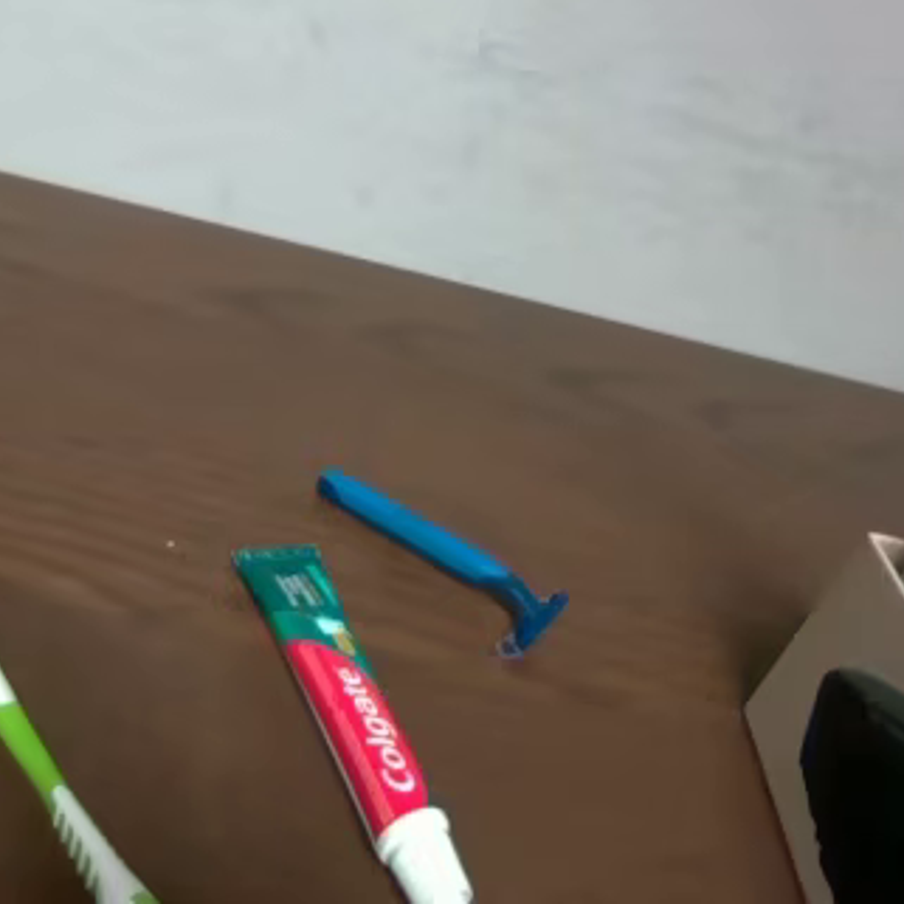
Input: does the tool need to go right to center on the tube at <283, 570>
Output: No.
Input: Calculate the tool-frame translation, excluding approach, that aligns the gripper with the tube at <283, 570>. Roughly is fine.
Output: 2 cm left / 13 cm down.
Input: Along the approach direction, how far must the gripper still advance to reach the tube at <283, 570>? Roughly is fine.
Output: 20 cm.
